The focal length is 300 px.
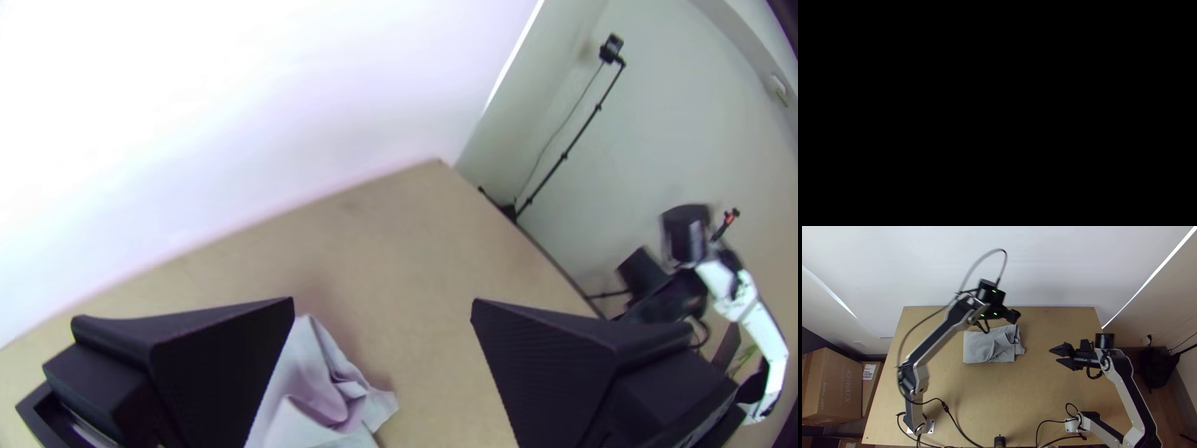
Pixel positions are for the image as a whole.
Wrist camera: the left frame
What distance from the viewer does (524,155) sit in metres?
1.625

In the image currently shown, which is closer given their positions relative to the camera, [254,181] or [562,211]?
[254,181]

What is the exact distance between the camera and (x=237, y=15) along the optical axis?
0.690 feet

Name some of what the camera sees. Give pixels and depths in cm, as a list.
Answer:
- shirt [334,399]: 28.2 cm

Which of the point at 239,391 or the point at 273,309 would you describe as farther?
the point at 273,309

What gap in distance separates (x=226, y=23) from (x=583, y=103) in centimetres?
145.0

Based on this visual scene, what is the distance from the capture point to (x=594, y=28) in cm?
108.9

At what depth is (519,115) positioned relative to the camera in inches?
44.63

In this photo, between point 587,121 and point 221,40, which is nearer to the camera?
point 221,40

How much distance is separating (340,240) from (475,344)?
269 mm

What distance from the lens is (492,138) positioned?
107.5cm

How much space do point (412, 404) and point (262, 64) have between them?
1.485 feet

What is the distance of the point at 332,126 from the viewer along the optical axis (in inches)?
17.52

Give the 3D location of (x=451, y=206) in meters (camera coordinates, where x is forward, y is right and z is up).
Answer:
(0.622, 0.108, 0.035)

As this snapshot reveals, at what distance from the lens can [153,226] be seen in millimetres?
295

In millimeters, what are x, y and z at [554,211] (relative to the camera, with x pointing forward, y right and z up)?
(1650, 946, 73)

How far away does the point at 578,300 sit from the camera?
58.0cm

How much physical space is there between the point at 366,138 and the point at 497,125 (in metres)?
0.678
